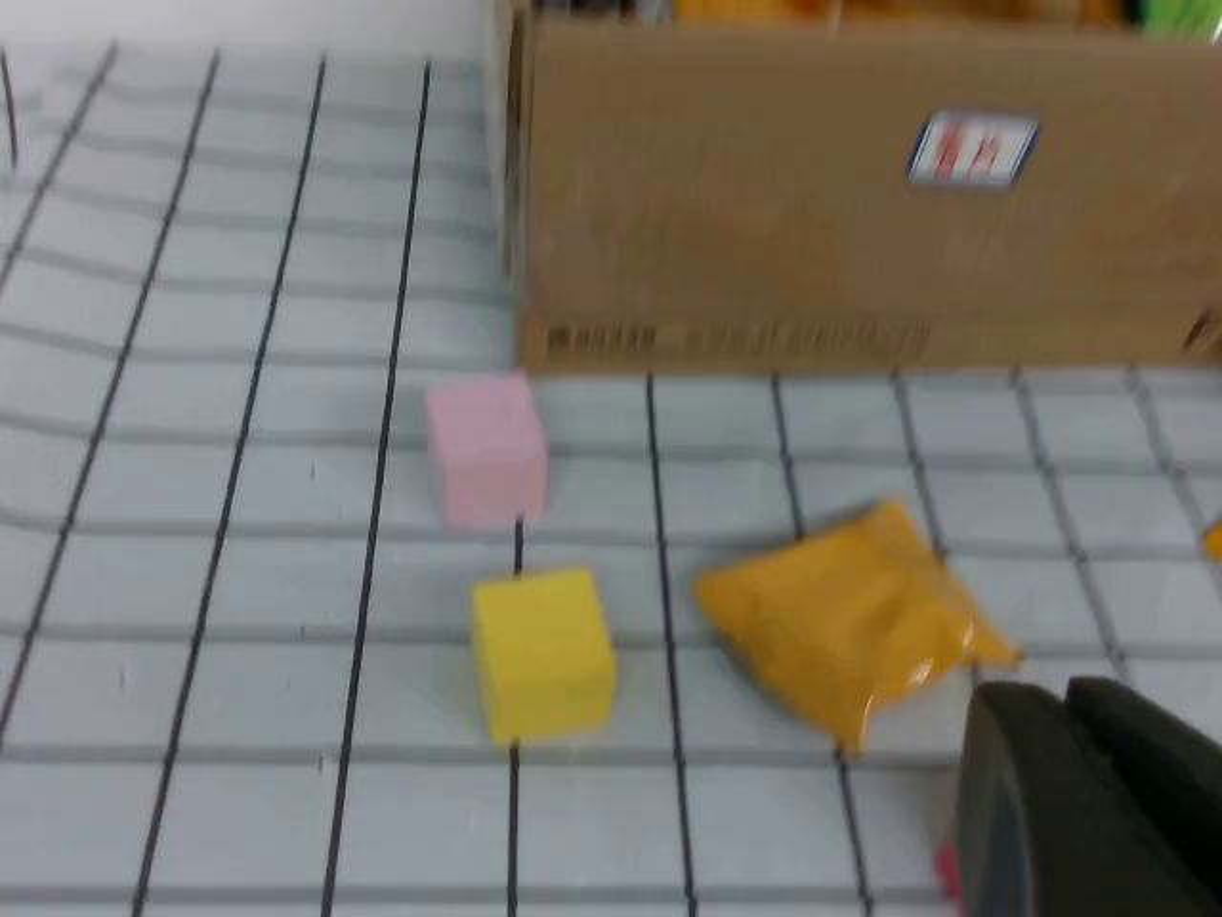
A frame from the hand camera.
Side to side, the width of the pink cube @ x=485, y=430 is about 1.4 inches.
In reality, the yellow cube @ x=545, y=658 is 1.5 inches wide.
The pink cube @ x=485, y=430 and the chip bag @ x=850, y=619 are 5.0 inches apart.
